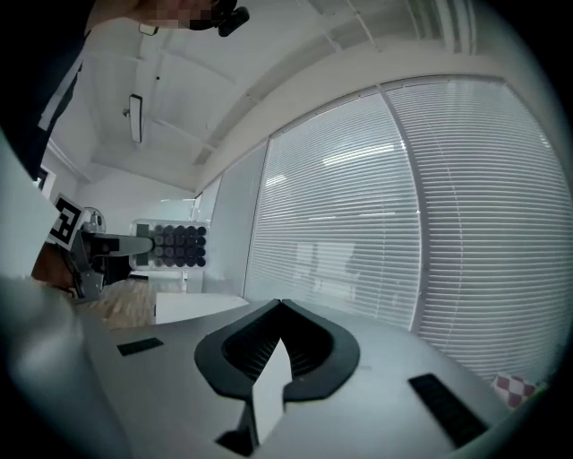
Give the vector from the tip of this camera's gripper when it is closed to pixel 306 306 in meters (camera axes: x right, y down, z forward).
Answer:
(0.109, 0.326, 0.527)

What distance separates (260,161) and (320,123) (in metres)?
0.63

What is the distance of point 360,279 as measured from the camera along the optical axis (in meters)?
0.51

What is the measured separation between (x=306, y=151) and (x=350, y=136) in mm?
297

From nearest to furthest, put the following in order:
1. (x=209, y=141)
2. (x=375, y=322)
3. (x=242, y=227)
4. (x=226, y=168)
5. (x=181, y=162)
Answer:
(x=375, y=322), (x=242, y=227), (x=226, y=168), (x=209, y=141), (x=181, y=162)

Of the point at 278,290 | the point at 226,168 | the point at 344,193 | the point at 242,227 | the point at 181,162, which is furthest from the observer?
the point at 181,162

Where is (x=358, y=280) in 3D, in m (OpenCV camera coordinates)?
(0.301, 0.204, 0.511)

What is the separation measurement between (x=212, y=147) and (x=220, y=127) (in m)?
0.57

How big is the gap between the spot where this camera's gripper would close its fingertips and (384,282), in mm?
535

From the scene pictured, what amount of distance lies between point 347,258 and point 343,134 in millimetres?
698

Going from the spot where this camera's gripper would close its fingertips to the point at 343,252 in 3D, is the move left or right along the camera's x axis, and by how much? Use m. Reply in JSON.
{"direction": "right", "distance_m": 0.261}

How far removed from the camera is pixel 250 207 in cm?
111.7

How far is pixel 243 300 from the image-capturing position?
931 mm

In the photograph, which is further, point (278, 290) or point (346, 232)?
point (278, 290)

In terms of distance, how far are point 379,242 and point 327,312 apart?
38.8 centimetres

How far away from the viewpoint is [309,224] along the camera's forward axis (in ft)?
2.36

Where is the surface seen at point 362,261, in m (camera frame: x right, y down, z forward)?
(0.316, 0.125, 0.517)

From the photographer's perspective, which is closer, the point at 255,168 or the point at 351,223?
the point at 351,223

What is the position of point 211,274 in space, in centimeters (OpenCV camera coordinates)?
(-87.2, 50.5, 142.3)

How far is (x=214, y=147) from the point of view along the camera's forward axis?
2417 millimetres

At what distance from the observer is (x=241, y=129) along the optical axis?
5.714ft

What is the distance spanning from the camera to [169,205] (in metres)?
2.51

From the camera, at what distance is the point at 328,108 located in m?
0.77

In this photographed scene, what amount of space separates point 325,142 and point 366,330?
100.9cm

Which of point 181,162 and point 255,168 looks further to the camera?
point 181,162

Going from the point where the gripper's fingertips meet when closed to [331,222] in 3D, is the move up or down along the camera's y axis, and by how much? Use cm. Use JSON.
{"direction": "up", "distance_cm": 9.5}

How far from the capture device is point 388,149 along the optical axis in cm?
49.6
